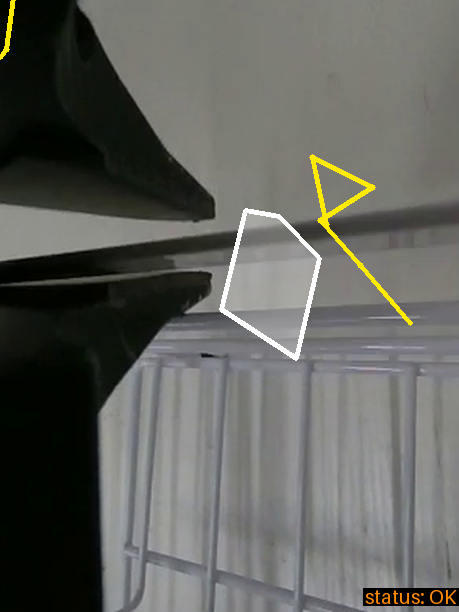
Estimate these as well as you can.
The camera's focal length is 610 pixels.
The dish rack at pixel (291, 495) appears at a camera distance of 7.9 inches.
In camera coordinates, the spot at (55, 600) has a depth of 1.3 inches.
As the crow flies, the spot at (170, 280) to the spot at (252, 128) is 5.0 inches.
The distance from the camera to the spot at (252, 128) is 8.8 inches.
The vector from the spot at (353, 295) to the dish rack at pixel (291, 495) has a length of 2.7 inches.
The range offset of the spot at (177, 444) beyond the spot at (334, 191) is 1.5 inches.
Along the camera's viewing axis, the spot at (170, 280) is 4.5 inches out.
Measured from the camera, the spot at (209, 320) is 9.0 inches away.
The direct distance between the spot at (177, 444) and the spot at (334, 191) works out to 4.4 inches.
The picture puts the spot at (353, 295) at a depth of 7.5 inches.
